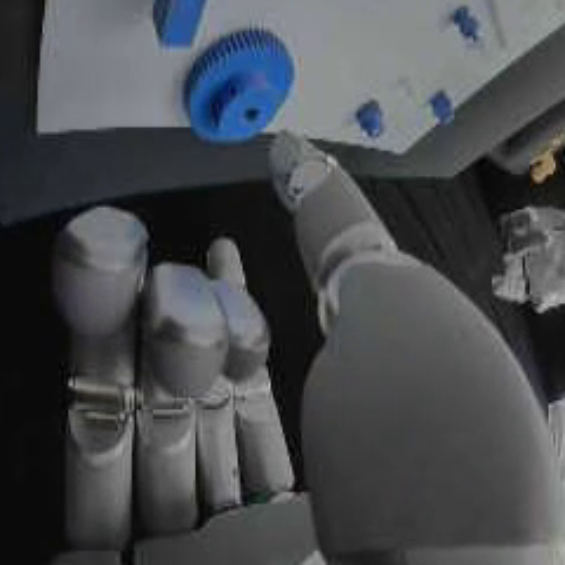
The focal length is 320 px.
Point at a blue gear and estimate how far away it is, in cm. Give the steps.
Location: (234, 90)
Opposite edges: (193, 130), (280, 43)
Size in the image = √((280 − 193)² + (130 − 43)²) = 123 px
Real size ≈ 5.7 cm
Distance from the camera = focal length × real size ÷ size in the image = 320 × 5.7 ÷ 123 = 14.8 cm
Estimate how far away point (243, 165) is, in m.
0.256
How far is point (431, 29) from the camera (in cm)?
17.6
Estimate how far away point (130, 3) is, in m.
0.088
